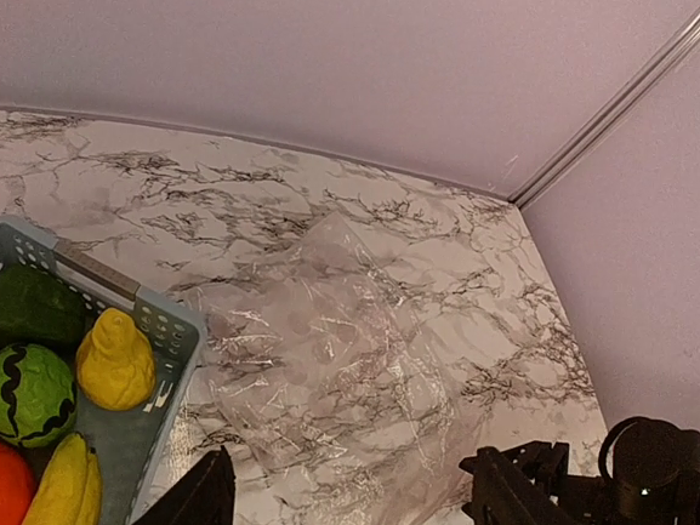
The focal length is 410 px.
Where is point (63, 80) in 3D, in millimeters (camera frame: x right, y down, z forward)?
(-373, -236, 408)

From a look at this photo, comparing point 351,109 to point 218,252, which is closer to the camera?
point 218,252

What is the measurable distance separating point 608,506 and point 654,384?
0.438 metres

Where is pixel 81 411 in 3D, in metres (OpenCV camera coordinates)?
(-0.225, 0.126, 0.278)

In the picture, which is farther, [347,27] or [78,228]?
[347,27]

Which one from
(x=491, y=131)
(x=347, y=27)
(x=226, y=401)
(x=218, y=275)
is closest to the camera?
(x=226, y=401)

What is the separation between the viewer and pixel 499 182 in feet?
2.605

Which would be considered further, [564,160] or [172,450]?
[564,160]

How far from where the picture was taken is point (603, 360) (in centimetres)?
64.9

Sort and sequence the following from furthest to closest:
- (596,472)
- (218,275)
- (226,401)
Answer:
(596,472), (218,275), (226,401)

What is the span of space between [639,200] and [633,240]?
0.075 m

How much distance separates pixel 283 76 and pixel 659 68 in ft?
2.181

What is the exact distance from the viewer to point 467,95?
59.0cm

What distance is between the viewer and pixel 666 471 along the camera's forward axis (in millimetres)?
193

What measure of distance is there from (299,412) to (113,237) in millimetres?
263

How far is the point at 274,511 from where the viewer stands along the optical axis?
313mm

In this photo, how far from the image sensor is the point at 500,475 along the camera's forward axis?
0.248 ft

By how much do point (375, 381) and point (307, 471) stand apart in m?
0.128

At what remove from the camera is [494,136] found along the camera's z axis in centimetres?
67.9

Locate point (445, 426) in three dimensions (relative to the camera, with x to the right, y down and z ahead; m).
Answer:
(0.112, 0.192, 0.445)

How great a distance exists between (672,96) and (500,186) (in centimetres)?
40.5

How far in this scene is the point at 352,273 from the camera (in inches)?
19.93

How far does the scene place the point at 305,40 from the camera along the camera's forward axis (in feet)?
1.534
